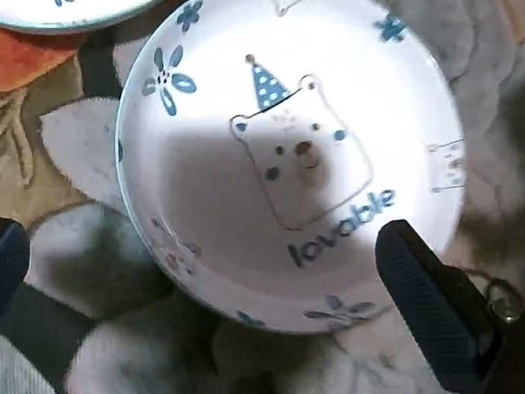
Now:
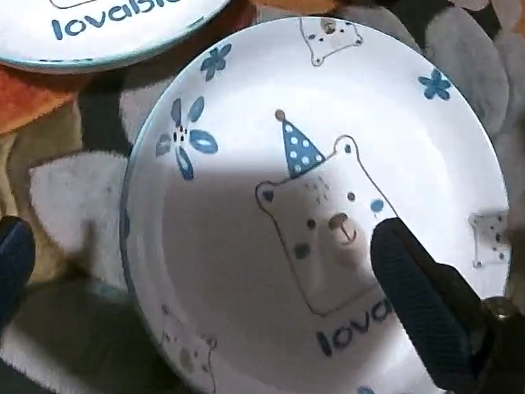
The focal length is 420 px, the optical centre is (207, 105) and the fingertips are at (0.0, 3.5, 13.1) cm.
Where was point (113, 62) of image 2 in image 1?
[104, 22]
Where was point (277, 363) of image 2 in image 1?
[252, 270]
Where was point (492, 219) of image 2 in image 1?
[447, 149]
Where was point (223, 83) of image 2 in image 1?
[198, 34]
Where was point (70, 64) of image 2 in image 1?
[69, 26]
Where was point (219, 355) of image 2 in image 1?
[202, 262]
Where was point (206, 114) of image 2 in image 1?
[185, 60]
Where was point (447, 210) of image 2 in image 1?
[406, 139]
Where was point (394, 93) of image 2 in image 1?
[354, 36]
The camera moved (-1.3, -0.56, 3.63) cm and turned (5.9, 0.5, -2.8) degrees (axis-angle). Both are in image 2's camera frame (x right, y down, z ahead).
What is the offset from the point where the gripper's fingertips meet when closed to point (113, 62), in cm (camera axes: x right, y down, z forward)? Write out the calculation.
Match in image 1: (104, 22)
Lens distortion: small
Without the rotation = (104, 22) rotated by (-5.9, -0.5, 2.8) degrees = (105, 61)
Disparity in x = 105 - 113 = -8 px, too small to triangulate
Depth ≈ 17.1 cm
Right of the camera = (x - centre x) × depth / focal length = (113 - 207) × 17.1 / 420 = -3.8 cm
Down from the camera = (y - centre y) × depth / focal length = (62 - 105) × 17.1 / 420 = -1.8 cm
From the fingertips = (right, down, depth) - fingertips = (-3.8, -1.8, 17.1) - (0.0, 3.5, 13.1) = (-3.8, -5.3, 4.0) cm
If I closed now, would that point be between the fingertips? no
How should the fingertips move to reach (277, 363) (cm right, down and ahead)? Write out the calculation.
Match in image 1: (252, 270)
Lens distortion: too large to triangulate
Depth ≈ 15.2 cm
Right of the camera ≈ 3.0 cm
Down from the camera ≈ 11.0 cm
From the fingertips = (right, down, depth) - fingertips = (3.0, 11.0, 15.2) - (0.0, 3.5, 13.1) = (3.0, 7.5, 2.1) cm
If I closed now, would that point be between the fingertips? no
